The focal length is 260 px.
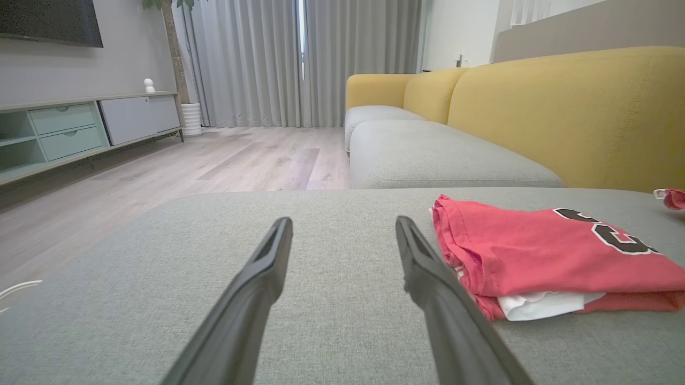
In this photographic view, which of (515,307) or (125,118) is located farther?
(125,118)

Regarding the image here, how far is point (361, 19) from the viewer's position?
10.324 ft

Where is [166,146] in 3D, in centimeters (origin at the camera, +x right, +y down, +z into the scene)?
(-172.3, -56.7, 251.5)

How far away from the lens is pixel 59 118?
4.716 feet

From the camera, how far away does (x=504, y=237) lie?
26.3 centimetres

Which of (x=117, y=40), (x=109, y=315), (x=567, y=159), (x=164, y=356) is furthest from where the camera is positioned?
(x=117, y=40)

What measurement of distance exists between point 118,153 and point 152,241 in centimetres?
269.4

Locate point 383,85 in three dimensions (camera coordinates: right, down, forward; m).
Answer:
(0.424, -1.210, 2.644)

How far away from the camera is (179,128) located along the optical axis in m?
2.620

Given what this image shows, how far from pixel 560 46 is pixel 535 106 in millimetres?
548

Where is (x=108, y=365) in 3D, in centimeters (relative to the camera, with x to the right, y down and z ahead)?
(-17.3, 12.0, 18.3)

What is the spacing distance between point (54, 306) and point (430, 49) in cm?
336.0

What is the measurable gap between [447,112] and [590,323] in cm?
166.4

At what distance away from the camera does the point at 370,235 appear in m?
0.326

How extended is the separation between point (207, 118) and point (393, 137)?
11.404 ft

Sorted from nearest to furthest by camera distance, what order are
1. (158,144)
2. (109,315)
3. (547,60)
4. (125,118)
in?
(109,315) < (547,60) < (125,118) < (158,144)

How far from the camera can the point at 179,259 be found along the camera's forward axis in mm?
293

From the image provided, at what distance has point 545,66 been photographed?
2.796 ft

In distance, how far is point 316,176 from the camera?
170.2cm

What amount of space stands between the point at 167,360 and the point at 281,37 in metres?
3.815

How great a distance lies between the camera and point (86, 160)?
6.614ft

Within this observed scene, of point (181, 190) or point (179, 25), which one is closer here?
point (181, 190)

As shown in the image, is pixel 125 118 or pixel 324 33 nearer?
pixel 125 118
